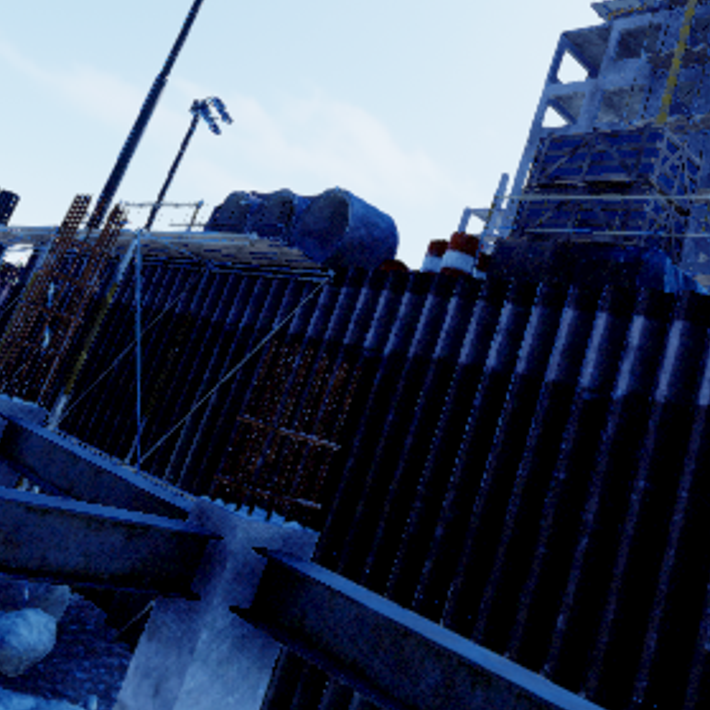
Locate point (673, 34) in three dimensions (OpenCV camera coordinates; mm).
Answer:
(17093, -17275, 39820)

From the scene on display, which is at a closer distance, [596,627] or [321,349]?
[596,627]

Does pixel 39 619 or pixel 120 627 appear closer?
pixel 39 619

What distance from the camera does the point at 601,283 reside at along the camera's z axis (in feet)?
35.0

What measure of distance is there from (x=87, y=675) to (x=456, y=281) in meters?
7.61

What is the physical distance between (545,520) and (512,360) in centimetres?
212

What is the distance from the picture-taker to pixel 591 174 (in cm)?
1119

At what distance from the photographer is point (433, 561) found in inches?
396

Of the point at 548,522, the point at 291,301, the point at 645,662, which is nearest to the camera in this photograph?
the point at 645,662

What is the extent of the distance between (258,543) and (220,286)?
440 inches

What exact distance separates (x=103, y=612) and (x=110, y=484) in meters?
8.68

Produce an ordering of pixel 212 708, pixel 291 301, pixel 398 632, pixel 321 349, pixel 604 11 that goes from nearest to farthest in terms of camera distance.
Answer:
1. pixel 398 632
2. pixel 212 708
3. pixel 321 349
4. pixel 291 301
5. pixel 604 11

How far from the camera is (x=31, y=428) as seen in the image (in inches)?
345

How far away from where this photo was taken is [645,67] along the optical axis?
4065cm

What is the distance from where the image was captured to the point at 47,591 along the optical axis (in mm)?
13974

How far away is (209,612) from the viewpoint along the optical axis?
5370 millimetres

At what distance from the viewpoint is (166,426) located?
16.0m

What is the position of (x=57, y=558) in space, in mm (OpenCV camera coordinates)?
(-1562, 1062, 5070)

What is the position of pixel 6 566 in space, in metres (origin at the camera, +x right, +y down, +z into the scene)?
(-1.76, 1.05, 4.92)

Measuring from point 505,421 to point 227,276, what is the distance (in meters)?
7.99

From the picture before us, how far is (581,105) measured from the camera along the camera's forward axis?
46.3 metres

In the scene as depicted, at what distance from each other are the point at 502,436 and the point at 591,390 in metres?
1.29

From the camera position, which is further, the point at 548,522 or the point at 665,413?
the point at 548,522
